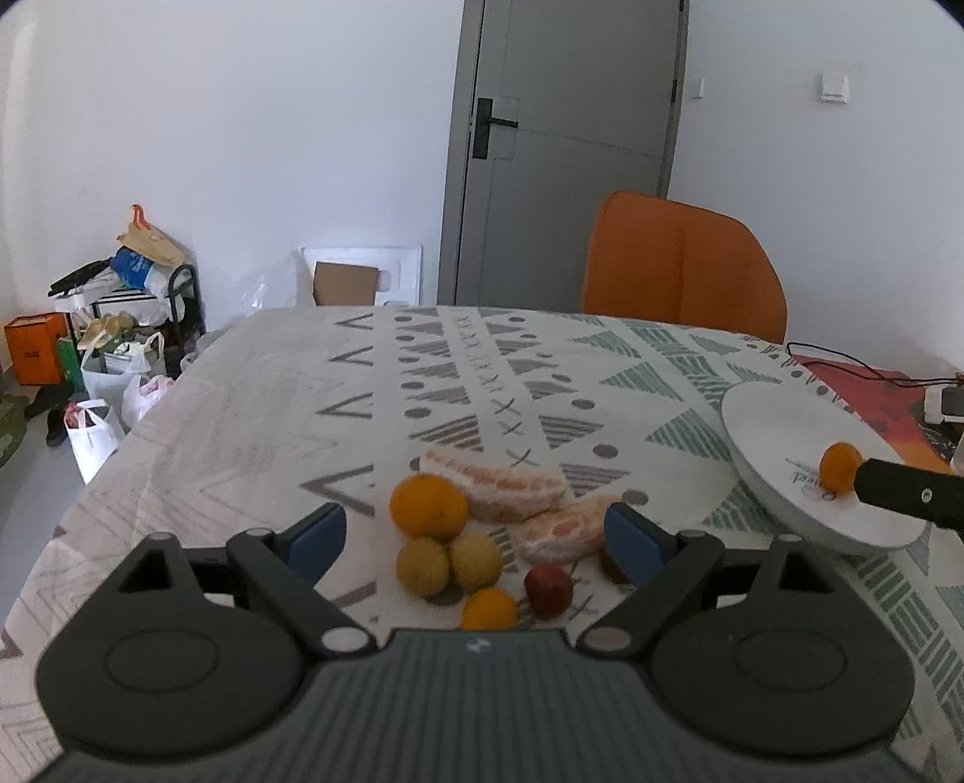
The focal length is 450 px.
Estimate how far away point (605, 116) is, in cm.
138.5
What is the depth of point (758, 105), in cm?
94.7
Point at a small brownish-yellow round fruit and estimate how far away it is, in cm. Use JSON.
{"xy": [420, 564], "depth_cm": 18.7}
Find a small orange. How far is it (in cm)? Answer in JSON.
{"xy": [841, 461], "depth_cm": 25.6}
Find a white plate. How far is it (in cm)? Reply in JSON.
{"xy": [781, 430], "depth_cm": 32.1}
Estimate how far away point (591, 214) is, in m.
1.58
